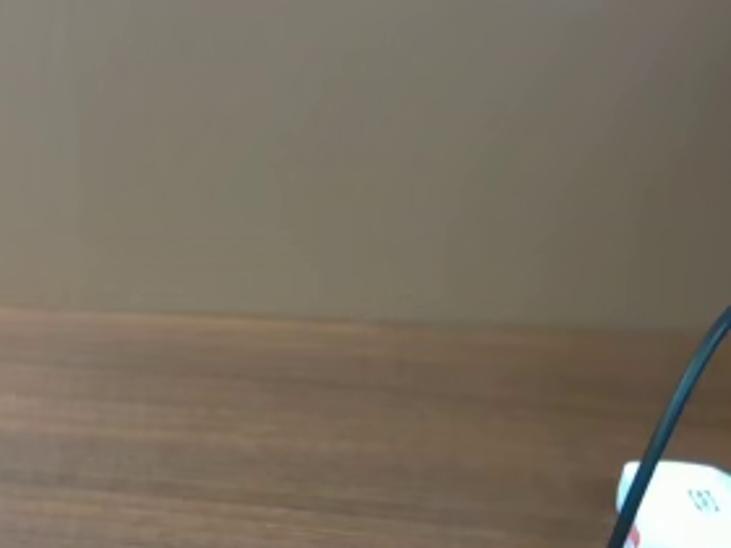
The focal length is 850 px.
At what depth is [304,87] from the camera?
1.917 ft

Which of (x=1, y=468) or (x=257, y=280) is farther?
(x=257, y=280)

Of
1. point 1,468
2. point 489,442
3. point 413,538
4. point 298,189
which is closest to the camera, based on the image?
point 413,538

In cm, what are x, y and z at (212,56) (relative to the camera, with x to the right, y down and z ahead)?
(-10.5, -14.7, 57.7)

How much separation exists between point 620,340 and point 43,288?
1.429ft

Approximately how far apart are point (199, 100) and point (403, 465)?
11.44 inches

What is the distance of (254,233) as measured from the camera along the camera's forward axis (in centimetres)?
62.4

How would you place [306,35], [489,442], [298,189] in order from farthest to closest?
[298,189] → [306,35] → [489,442]

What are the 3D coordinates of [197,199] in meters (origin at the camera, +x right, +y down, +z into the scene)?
(-0.124, -0.054, 0.615)

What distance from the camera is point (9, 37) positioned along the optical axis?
57.2 cm

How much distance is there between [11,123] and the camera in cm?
59.3

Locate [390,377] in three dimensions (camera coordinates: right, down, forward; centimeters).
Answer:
(1.4, 6.9, 56.4)

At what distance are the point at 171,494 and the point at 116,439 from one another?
0.066m

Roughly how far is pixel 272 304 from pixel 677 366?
11.27 inches

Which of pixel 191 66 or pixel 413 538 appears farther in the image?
pixel 191 66

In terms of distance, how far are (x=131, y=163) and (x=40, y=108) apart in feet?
0.245

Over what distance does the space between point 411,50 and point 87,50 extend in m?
0.220

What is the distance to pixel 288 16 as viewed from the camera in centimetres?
56.8

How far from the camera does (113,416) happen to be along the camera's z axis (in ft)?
1.633

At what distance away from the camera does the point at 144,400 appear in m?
0.517

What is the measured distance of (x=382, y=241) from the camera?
625 millimetres

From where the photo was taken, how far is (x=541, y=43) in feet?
1.884

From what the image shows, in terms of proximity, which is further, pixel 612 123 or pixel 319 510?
pixel 612 123
